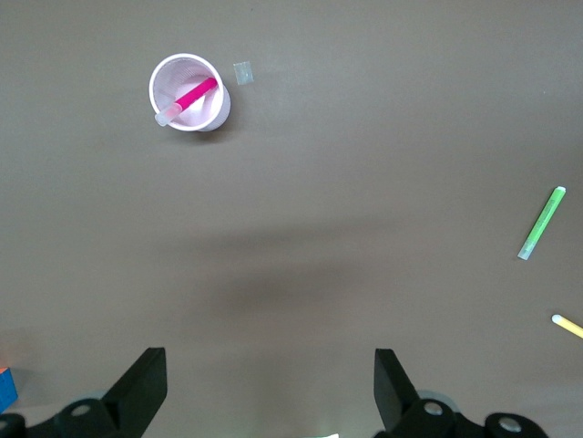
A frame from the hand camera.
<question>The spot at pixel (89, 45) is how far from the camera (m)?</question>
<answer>0.495 metres</answer>
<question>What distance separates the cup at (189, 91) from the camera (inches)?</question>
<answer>18.3 inches</answer>
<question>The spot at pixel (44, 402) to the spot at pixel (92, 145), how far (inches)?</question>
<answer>17.9 inches</answer>
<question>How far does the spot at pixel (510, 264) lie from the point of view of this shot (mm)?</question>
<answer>600 millimetres</answer>
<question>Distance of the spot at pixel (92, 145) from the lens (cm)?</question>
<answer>52.3 centimetres</answer>
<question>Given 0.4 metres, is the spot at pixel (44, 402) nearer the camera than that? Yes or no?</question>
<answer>no</answer>
